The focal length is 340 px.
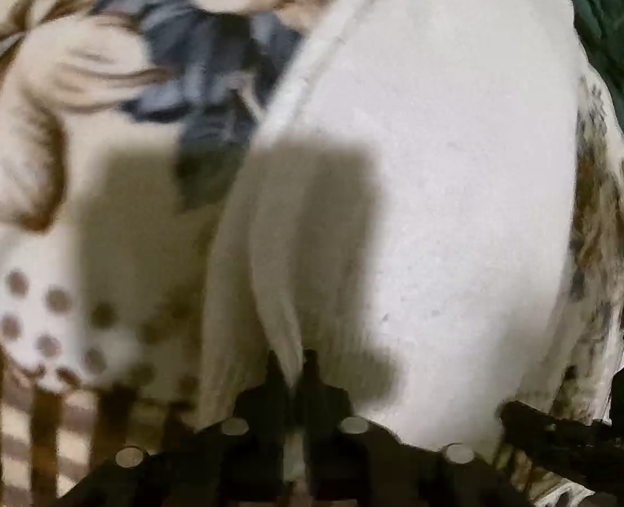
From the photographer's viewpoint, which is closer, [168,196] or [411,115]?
[168,196]

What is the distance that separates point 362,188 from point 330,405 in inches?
3.48

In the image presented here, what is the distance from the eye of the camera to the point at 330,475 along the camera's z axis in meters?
0.065

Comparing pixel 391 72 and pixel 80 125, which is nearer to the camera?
pixel 80 125

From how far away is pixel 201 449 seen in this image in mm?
66

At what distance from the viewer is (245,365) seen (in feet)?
0.387

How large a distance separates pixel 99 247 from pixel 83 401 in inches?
2.37

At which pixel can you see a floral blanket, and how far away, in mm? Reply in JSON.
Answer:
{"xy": [26, 77], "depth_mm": 85}

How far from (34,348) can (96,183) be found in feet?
0.220

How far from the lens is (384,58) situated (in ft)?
0.465

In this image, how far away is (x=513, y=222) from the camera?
7.11 inches

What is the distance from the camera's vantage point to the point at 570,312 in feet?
0.859

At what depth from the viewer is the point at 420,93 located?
5.86 inches

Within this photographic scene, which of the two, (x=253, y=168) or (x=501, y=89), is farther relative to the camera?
(x=501, y=89)

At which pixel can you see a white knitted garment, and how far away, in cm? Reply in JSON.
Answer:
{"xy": [424, 182], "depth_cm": 15.2}

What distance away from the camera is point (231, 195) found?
119 millimetres

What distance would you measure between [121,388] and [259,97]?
12.9 centimetres

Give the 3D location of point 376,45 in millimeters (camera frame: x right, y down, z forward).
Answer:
(32, -100, 140)

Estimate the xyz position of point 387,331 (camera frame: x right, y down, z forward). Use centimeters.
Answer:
(3.4, 3.5, 14.8)
